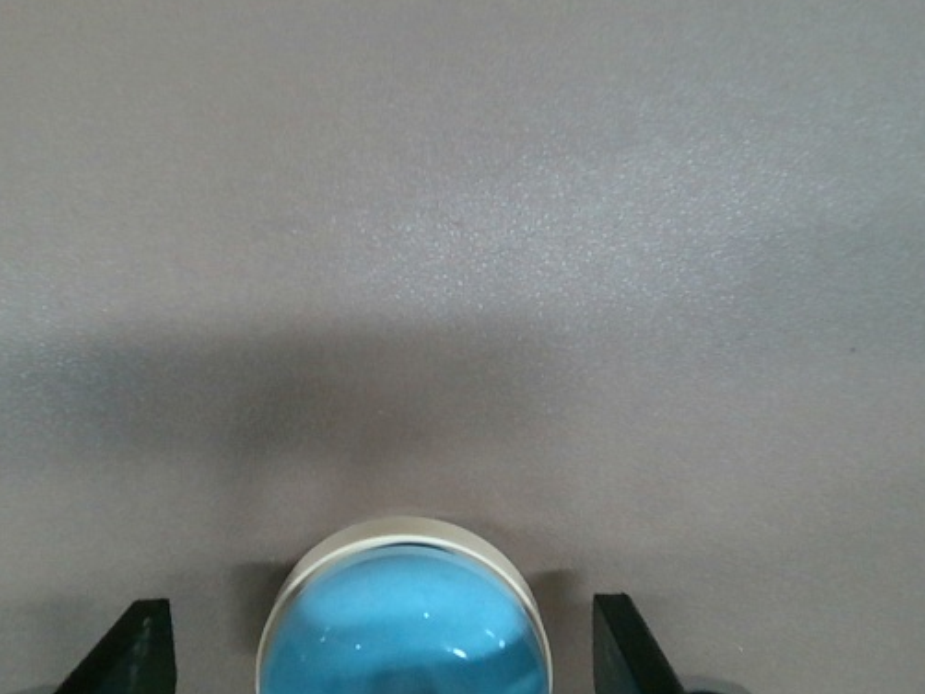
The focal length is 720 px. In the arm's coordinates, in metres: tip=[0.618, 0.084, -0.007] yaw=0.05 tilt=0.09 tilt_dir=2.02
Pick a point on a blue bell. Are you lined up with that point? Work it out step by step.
Blue bell: at (398, 674)
Going straight down, the gripper lands at: (382, 610)
Gap right in the picture ≈ 0.006 m
Gap up in the picture ≈ 0.002 m
Picture right, in the arm's axes = (cos(yaw), sin(yaw)) = (cos(0.05), sin(0.05)) = (0.999, 0.050)
Picture up, in the arm's axes = (-sin(yaw), cos(yaw)) = (-0.050, 0.999)
Move = gap right × picture right + gap up × picture up = 0.006 × (0.999, 0.050) + 0.002 × (-0.050, 0.999) = (0.006, 0.002) m
New position = tip + move = (0.618, 0.084) + (0.006, 0.002) = (0.624, 0.086) m
Distance to move = √(0.006² + 0.002²) = 0.006 m
Lined up (within 0.02 m)? 0.006 < 0.02, so yes
